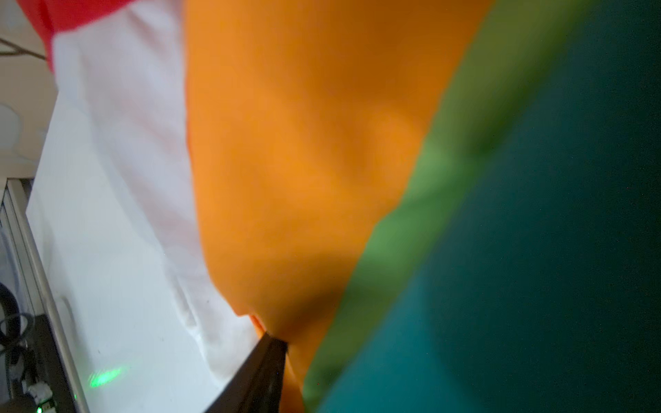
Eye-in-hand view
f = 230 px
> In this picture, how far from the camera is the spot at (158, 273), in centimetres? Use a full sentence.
The distance between the lens and the spot at (158, 273) is 16.4cm.
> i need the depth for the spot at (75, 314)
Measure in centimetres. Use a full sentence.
The distance from the camera to the spot at (75, 314) is 22.0cm.
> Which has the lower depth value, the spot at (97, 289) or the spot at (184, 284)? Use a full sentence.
Measured from the camera, the closer of the spot at (97, 289) and the spot at (184, 284) is the spot at (184, 284).
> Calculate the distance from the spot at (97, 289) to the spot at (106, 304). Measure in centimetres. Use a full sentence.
The vector from the spot at (97, 289) to the spot at (106, 304) has a length of 1.8cm.
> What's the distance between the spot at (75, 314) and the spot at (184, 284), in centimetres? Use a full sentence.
Measured in 3D, the distance from the spot at (75, 314) to the spot at (184, 284) is 17.0cm.
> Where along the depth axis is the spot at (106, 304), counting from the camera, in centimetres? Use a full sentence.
From the viewpoint of this photo, the spot at (106, 304) is 19.5cm away.
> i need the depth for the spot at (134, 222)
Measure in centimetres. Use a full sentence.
The camera's distance to the spot at (134, 222) comes out to 17.6cm.
